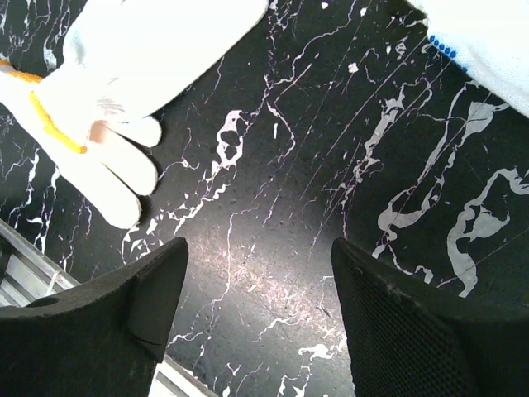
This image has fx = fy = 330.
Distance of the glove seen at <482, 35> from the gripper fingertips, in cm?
16.4 centimeters
